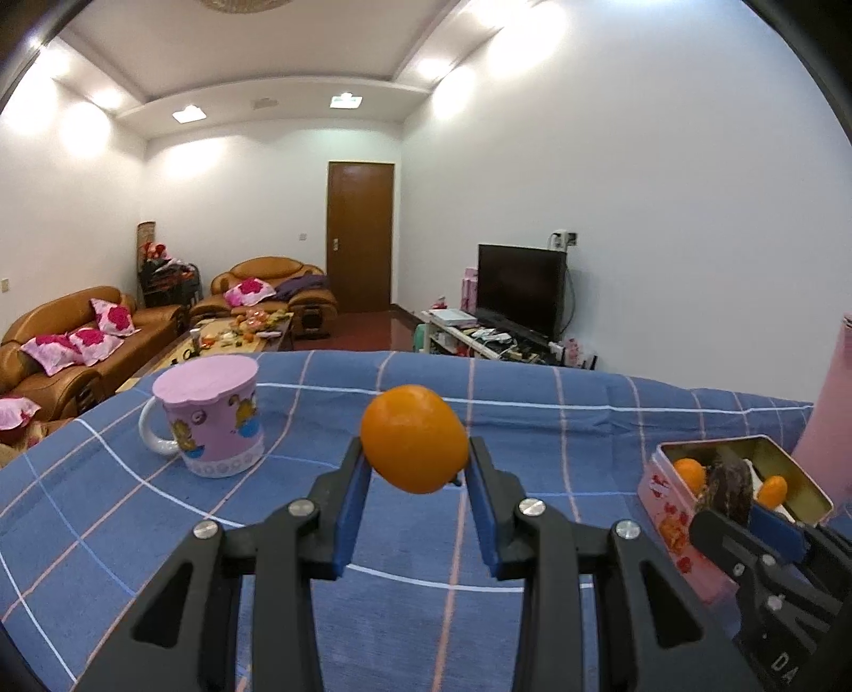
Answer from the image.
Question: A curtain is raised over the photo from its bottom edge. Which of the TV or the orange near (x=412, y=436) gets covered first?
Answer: the orange

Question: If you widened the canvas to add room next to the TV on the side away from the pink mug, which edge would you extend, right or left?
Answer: right

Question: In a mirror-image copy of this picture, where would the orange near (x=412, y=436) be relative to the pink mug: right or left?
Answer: left

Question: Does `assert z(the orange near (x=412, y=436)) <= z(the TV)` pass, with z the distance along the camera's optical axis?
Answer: yes

